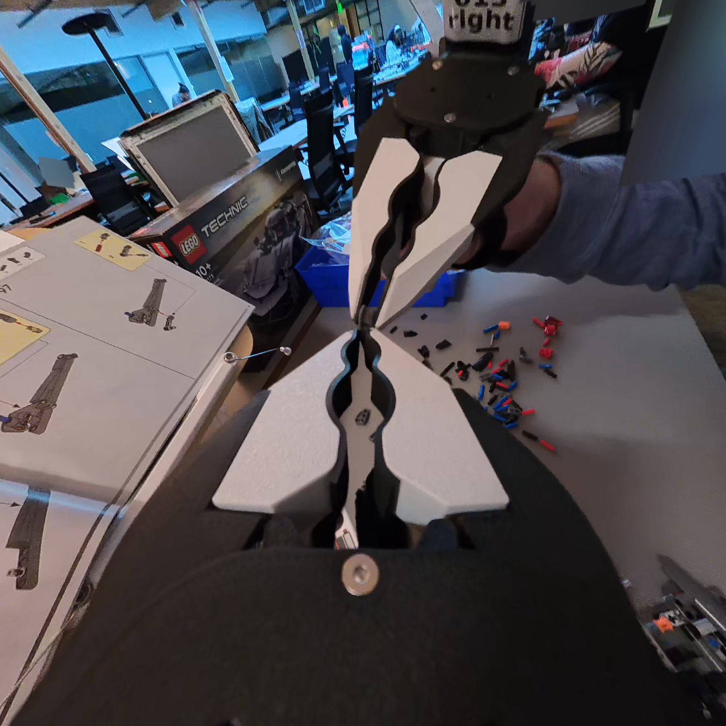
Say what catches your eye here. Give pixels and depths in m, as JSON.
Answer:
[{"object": "grey table", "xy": [608, 393], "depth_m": 0.359}, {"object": "blue bin", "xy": [334, 275], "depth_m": 0.564}, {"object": "lego box", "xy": [235, 231], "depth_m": 0.482}]

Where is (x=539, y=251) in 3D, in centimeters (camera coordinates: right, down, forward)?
(14.0, -8.8, 24.1)

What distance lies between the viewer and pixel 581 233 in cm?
23.4

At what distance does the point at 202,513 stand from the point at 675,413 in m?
0.452

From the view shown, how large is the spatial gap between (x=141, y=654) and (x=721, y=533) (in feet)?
1.320

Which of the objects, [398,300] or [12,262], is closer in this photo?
[398,300]

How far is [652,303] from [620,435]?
0.236 metres

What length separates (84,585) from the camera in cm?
17.6

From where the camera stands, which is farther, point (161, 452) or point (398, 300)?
point (161, 452)

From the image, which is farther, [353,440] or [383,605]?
[353,440]

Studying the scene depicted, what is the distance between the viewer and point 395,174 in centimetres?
15.5

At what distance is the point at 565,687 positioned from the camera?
0.039m

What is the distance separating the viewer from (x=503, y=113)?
14.9cm

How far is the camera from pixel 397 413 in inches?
3.37

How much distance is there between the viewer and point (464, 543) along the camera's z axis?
58mm

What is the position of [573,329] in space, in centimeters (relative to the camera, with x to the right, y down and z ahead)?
(30.3, -4.9, 43.8)

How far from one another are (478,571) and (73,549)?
22.9cm

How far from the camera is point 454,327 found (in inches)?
19.86
